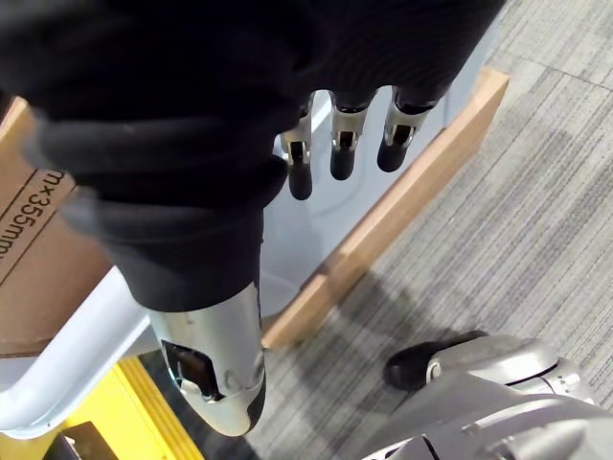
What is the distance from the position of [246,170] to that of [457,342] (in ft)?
1.943

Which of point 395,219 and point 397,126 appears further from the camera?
point 395,219

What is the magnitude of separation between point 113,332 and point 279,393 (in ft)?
1.839

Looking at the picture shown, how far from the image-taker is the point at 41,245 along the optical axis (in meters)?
0.127

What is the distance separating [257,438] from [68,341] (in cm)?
60.8

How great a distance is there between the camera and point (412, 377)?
1.713 feet

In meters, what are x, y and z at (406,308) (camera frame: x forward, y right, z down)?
(0.567, 0.214, 0.133)

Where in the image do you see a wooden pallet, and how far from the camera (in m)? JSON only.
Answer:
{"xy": [382, 230], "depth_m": 0.489}

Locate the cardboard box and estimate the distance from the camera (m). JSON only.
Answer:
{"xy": [28, 259], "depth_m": 0.127}

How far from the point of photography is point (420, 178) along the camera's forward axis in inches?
17.34

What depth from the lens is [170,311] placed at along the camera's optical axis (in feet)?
0.214

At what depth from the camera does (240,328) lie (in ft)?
0.243

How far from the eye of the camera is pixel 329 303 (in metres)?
0.566

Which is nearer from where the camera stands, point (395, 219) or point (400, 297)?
point (395, 219)

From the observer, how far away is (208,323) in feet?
0.222

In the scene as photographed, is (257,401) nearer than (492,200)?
Yes

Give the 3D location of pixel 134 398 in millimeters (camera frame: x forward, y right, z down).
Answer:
(500, -276, 271)

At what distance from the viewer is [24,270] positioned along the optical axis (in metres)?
0.128

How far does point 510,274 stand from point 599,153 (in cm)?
26.1
